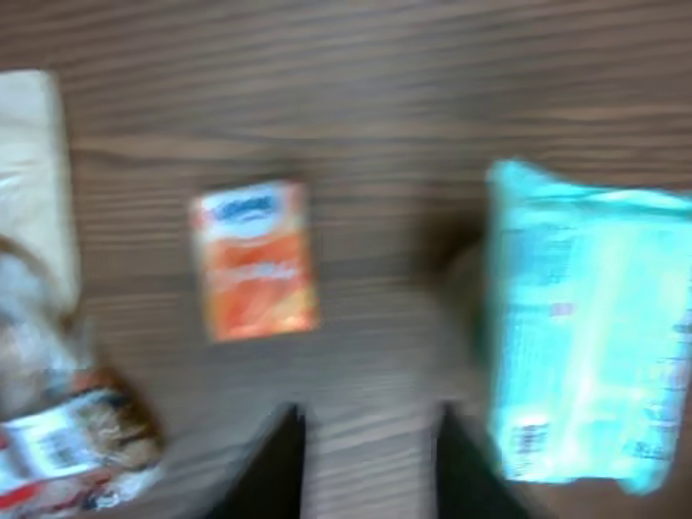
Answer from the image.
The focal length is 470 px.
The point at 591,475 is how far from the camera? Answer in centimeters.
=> ~18.1 centimeters
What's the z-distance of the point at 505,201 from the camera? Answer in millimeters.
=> ~160 millimeters
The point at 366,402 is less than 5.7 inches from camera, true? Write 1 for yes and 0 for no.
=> 0
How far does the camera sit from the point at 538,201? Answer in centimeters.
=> ~15.6 centimeters
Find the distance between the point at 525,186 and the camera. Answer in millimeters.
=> ~159 millimeters
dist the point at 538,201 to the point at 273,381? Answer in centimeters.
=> ~18.2 centimeters
